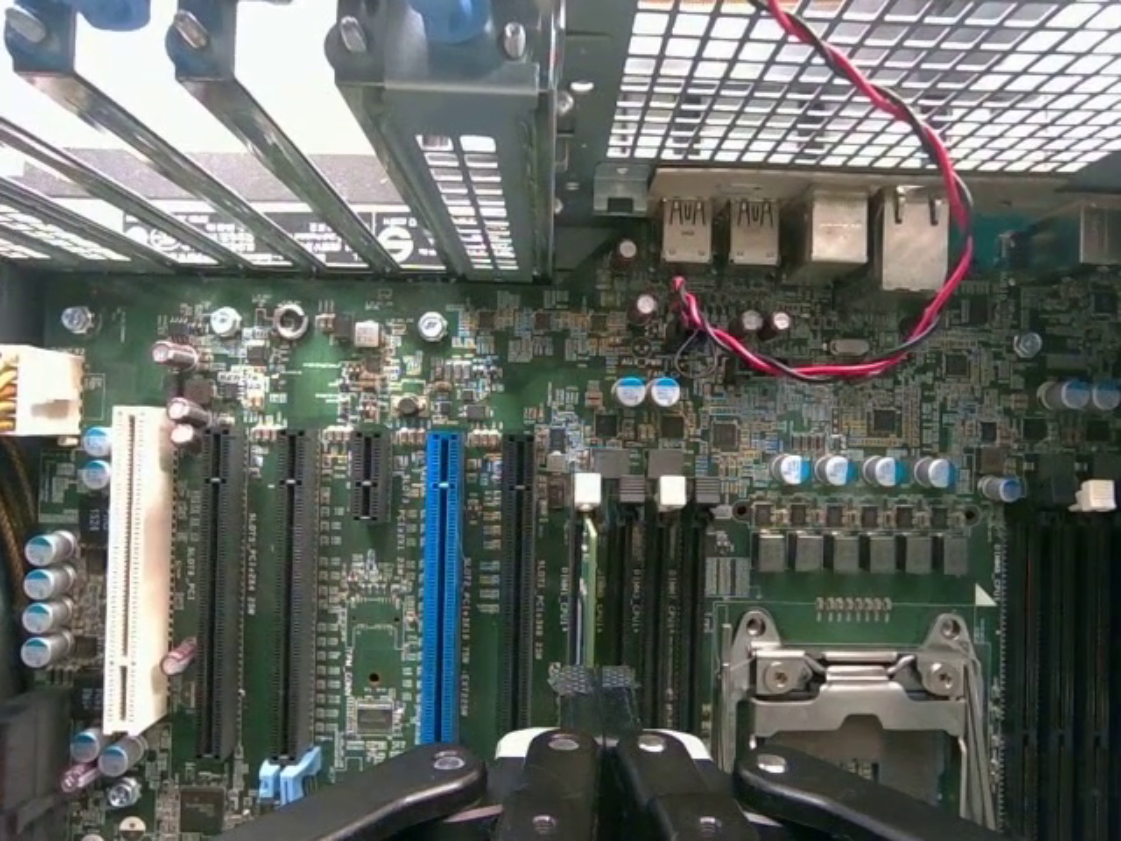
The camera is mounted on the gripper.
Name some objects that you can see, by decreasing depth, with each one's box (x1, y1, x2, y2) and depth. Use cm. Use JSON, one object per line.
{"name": "green computer motherboard", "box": [40, 259, 1121, 841], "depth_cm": 19.5}
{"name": "silver cylindrical capacitor", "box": [1037, 380, 1091, 412], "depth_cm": 19.2}
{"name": "silver cylindrical capacitor", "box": [977, 477, 1025, 503], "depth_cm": 19.2}
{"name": "black RAM slot", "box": [499, 435, 536, 731], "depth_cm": 19.2}
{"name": "silver cylindrical capacitor", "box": [769, 454, 811, 487], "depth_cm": 19.1}
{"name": "silver cylindrical capacitor", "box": [914, 457, 956, 489], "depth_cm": 19.0}
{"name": "silver cylindrical capacitor", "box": [105, 778, 142, 809], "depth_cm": 19.0}
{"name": "black RAM slot", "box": [350, 431, 392, 524], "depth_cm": 18.9}
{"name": "blue expansion slot", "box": [419, 433, 462, 743], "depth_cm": 18.8}
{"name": "black expansion slot", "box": [271, 429, 319, 759], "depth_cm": 18.7}
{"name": "black RAM slot", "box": [196, 429, 245, 759], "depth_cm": 18.7}
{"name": "silver cylindrical capacitor", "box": [25, 529, 77, 568], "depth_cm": 18.5}
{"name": "silver cylindrical capacitor", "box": [23, 564, 77, 601], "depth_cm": 18.5}
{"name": "silver cylindrical capacitor", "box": [21, 597, 74, 634], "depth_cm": 18.5}
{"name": "silver cylindrical capacitor", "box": [98, 736, 149, 778], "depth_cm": 18.5}
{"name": "silver cylindrical capacitor", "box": [627, 293, 659, 326], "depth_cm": 18.5}
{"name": "silver cylindrical capacitor", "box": [21, 631, 74, 669], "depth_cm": 18.5}
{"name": "silver cylindrical capacitor", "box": [151, 340, 200, 370], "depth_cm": 18.4}
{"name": "silver cylindrical capacitor", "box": [166, 398, 214, 428], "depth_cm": 18.3}
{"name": "white expansion slot", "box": [103, 406, 173, 734], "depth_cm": 18.2}

